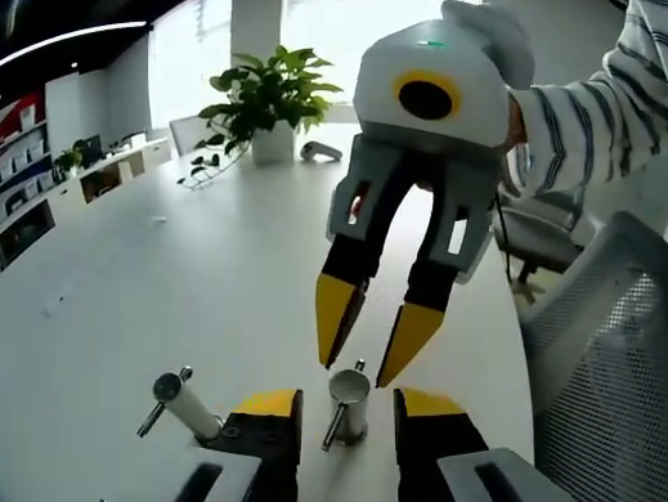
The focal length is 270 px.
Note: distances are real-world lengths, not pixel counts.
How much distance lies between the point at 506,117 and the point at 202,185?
0.679 m

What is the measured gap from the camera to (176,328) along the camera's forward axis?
0.230 meters

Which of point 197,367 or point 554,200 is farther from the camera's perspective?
point 554,200

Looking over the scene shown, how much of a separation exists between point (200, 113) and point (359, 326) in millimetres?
760

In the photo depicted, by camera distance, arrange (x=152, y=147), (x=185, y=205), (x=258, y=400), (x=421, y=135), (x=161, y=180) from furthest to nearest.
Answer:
(x=152, y=147) → (x=161, y=180) → (x=185, y=205) → (x=421, y=135) → (x=258, y=400)

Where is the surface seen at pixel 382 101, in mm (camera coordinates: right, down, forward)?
(21, -68, 108)

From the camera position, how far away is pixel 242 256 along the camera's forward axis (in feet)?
1.103

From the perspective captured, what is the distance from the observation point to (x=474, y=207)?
12.5cm

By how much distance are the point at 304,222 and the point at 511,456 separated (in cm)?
39.4

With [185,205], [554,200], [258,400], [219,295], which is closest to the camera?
[258,400]

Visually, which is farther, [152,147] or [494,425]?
[152,147]

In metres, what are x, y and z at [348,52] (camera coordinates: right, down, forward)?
(0.103, -1.730, 1.899)

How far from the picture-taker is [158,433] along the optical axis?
137 mm

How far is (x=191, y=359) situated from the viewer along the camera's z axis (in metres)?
0.200

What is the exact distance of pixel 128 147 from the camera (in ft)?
8.335

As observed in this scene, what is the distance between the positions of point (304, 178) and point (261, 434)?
1.943ft

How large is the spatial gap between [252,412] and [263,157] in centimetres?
77.2

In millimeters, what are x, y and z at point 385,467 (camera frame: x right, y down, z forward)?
(31, 136, 129)

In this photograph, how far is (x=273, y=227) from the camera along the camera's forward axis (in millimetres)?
404

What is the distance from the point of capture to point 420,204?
48.3 centimetres

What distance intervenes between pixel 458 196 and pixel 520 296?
1.388m

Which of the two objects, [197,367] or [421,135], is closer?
[421,135]

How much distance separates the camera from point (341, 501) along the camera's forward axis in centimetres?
11.0
